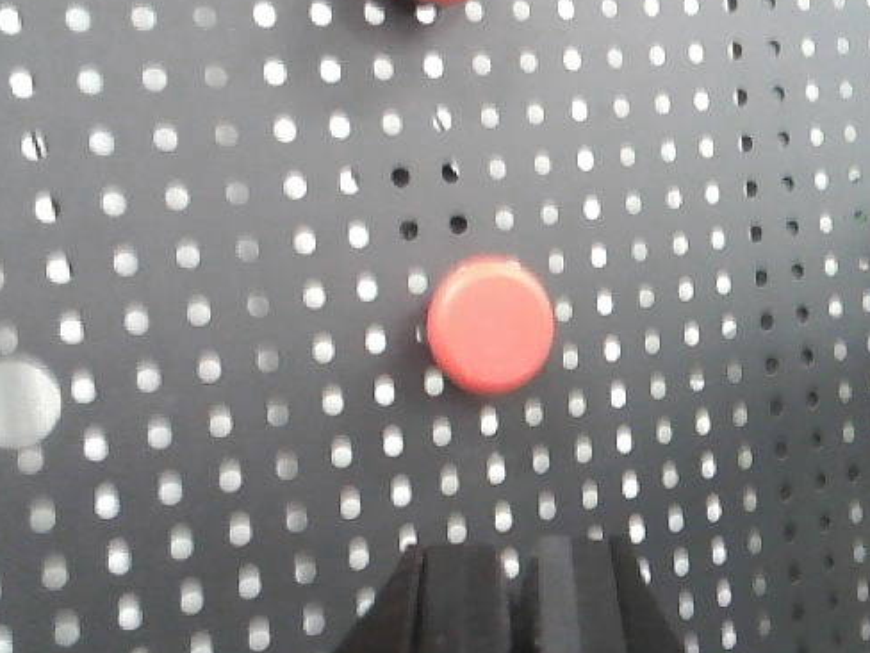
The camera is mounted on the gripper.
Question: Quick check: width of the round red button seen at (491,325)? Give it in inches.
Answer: 1.5 in

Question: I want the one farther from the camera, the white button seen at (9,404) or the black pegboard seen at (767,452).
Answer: the black pegboard

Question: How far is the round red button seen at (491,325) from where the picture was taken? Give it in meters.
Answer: 0.256 m

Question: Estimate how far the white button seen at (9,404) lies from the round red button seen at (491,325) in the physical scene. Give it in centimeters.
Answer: 12.8 cm

